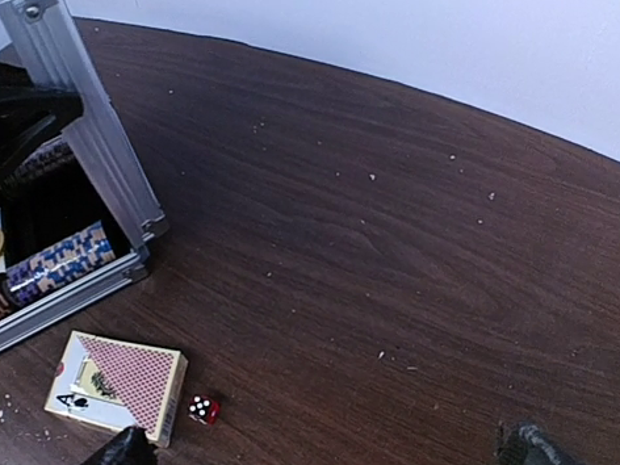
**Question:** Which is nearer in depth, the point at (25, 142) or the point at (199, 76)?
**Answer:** the point at (25, 142)

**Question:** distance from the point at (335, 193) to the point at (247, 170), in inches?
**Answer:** ~3.5 inches

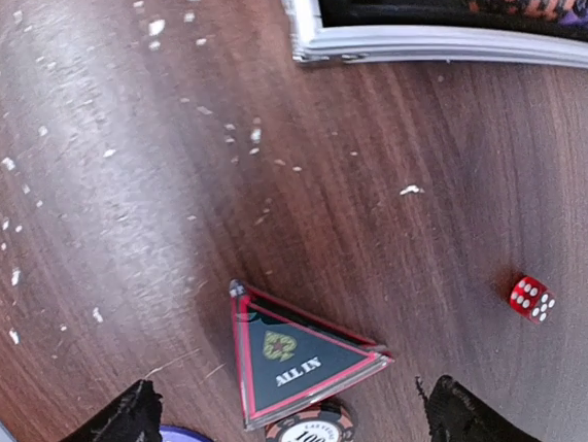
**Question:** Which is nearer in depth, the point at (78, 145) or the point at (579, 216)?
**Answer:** the point at (78, 145)

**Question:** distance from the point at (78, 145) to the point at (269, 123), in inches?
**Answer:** ~2.6 inches

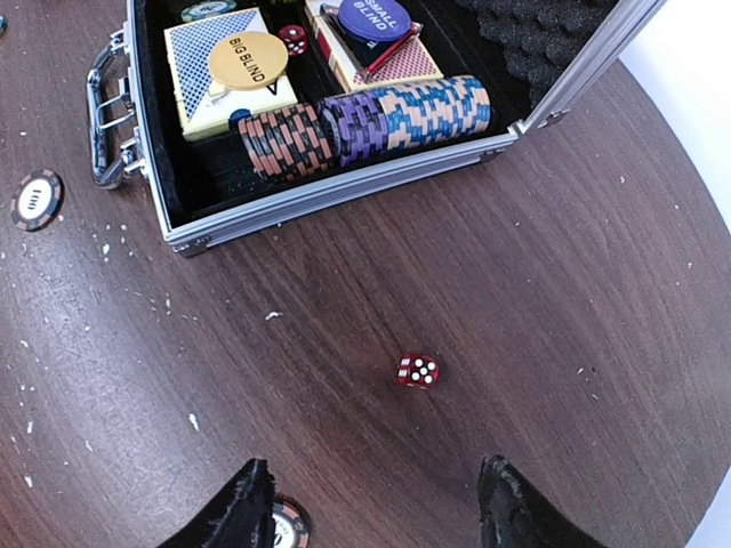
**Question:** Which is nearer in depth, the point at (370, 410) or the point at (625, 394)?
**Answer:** the point at (370, 410)

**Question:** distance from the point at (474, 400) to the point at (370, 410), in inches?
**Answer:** ~2.4 inches

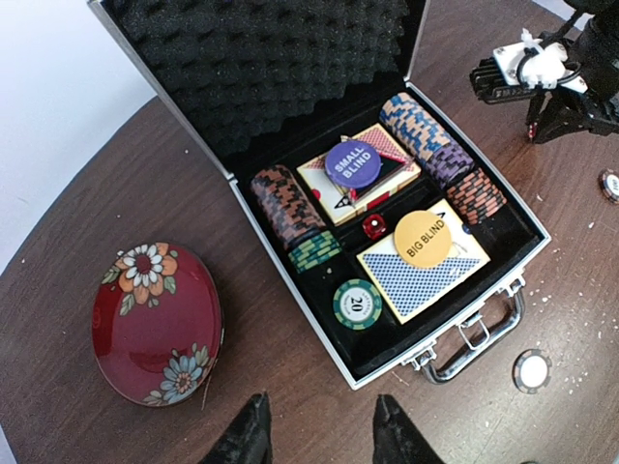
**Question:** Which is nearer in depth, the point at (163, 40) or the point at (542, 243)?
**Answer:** the point at (163, 40)

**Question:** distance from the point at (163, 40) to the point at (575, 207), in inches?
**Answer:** ~14.9 inches

